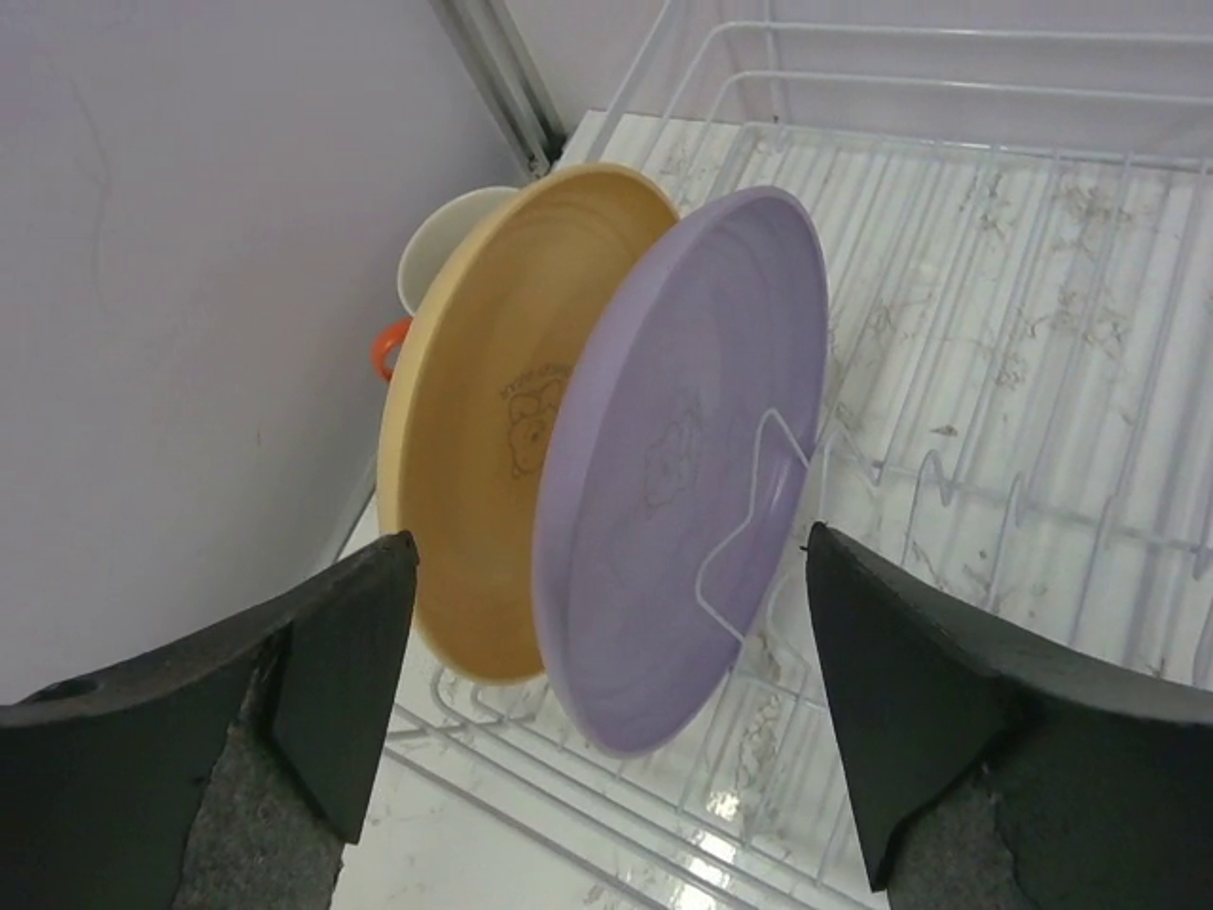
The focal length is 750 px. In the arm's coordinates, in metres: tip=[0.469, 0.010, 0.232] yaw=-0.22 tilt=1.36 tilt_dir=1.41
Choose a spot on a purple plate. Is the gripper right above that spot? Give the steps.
Purple plate: pixel (709, 340)
Going straight down, the gripper lands at: (751, 708)
Offset right in the picture ≈ 0.013 m (measured parallel to the ground, though from here the point appears left of the landing spot)
Offset up in the picture ≈ 0.096 m
Picture right, in the arm's axes = (cos(yaw), sin(yaw)) = (cos(-0.22), sin(-0.22)) = (0.976, -0.218)
Picture up, in the arm's axes = (-sin(yaw), cos(yaw)) = (0.218, 0.976)
Move = offset right * picture right + offset up * picture up = 0.013 * (0.976, -0.218) + 0.096 * (0.218, 0.976) = (0.034, 0.091) m
New position = tip + move = (0.469, 0.010) + (0.034, 0.091) = (0.503, 0.101) m
Distance to move = sqrt(0.034^2 + 0.091^2) = 0.097 m
Lined up (within 0.02 m)? 0.097 >= 0.02, so no
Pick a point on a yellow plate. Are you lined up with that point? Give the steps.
Yellow plate: pixel (512, 308)
Going straight down, the gripper lands at: (751, 708)
Offset right in the picture ≈ -0.053 m
Offset up in the picture ≈ 0.115 m
Picture right, in the arm's axes = (cos(yaw), sin(yaw)) = (cos(-0.22), sin(-0.22)) = (0.976, -0.218)
Picture up, in the arm's axes = (-sin(yaw), cos(yaw)) = (0.218, 0.976)
Move = offset right * picture right + offset up * picture up = -0.053 * (0.976, -0.218) + 0.115 * (0.218, 0.976) = (-0.027, 0.124) m
New position = tip + move = (0.469, 0.010) + (-0.027, 0.124) = (0.442, 0.134) m
Distance to move = sqrt((-0.027)^2 + 0.124^2) = 0.127 m
Lined up (within 0.02 m)? 0.127 >= 0.02, so no
